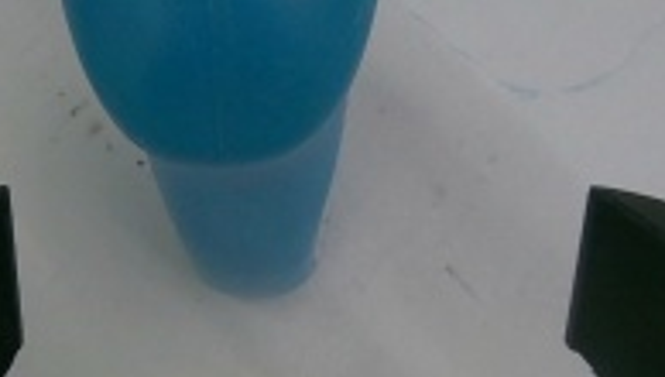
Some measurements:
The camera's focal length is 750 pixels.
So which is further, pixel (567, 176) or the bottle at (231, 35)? pixel (567, 176)
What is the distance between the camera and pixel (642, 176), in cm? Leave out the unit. 26.6
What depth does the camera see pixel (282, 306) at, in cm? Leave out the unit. 24.5
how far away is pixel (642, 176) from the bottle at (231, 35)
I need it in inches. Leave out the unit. 7.9
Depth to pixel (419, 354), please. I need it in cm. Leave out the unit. 24.4
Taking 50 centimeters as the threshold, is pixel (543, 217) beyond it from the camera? No.
